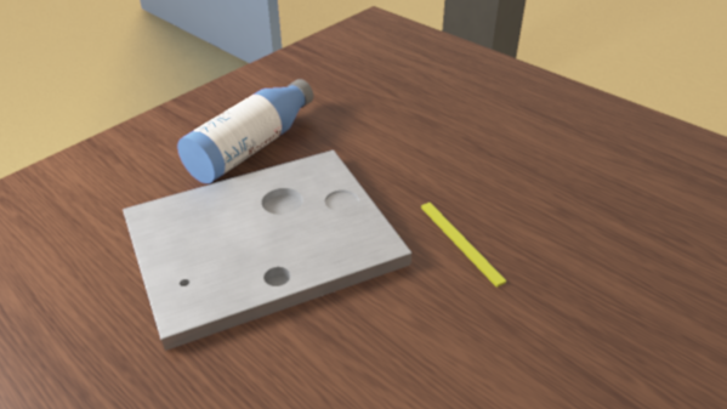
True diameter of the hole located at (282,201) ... 3.9 centimeters
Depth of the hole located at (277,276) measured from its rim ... 1.1 centimeters
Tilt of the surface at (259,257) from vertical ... 90°
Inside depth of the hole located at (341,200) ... 0.3 centimeters
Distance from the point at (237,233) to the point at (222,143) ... 10.7 centimeters
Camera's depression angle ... 40°
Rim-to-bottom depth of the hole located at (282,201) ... 0.9 centimeters
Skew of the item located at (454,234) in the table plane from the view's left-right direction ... 61°
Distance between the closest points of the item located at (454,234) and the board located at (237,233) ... 4.6 centimeters
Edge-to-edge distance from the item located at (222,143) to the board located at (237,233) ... 0.8 centimeters
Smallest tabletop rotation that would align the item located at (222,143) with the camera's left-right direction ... 53°
